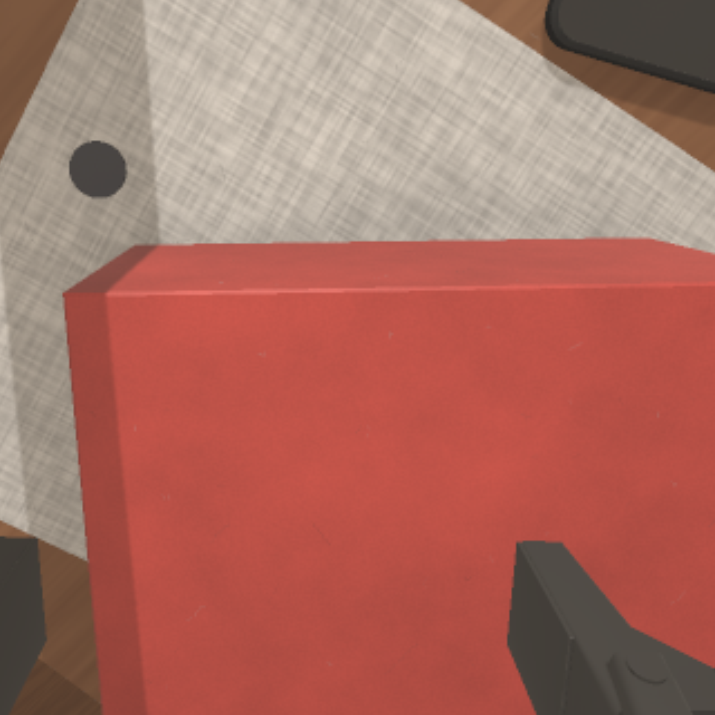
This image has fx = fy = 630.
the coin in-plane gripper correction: 2.6 in to the left, 2.7 in up
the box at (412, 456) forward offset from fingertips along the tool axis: 2.0 in
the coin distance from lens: 8.7 in
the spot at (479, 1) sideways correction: 2.6 in to the right
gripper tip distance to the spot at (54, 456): 6.3 in
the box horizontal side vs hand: right
